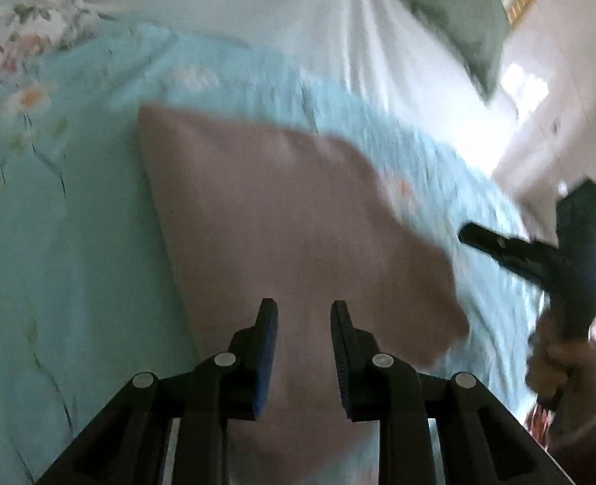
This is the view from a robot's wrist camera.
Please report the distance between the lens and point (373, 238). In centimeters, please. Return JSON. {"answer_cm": 23.4}
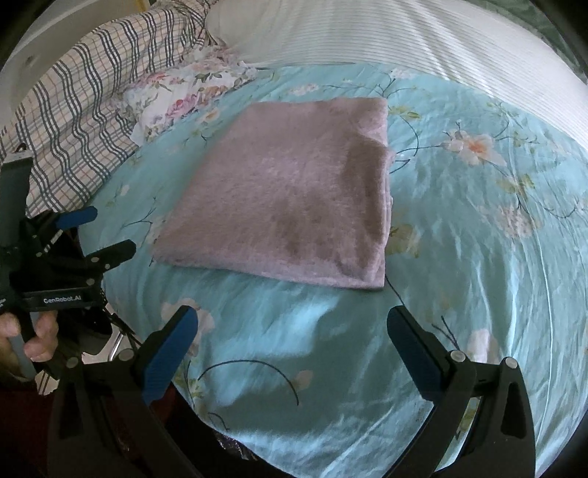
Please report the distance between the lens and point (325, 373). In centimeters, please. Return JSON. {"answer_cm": 13.3}
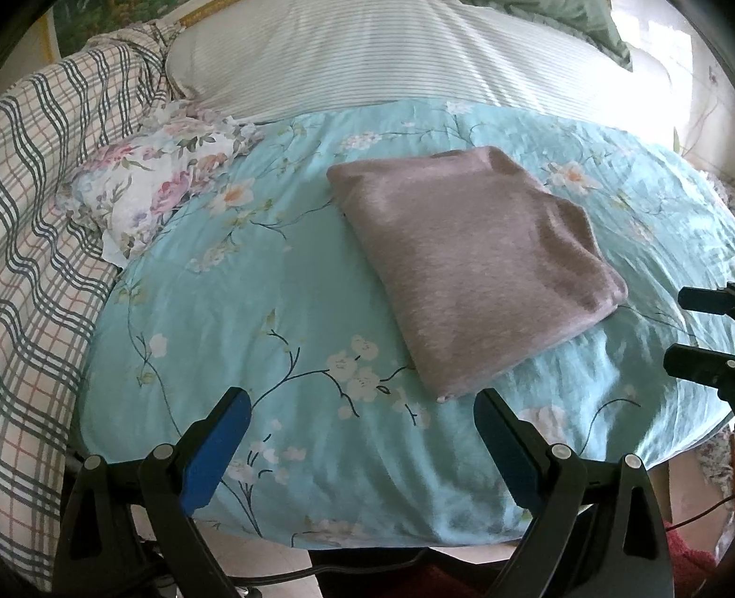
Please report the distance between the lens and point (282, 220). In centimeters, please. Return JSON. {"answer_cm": 37.3}
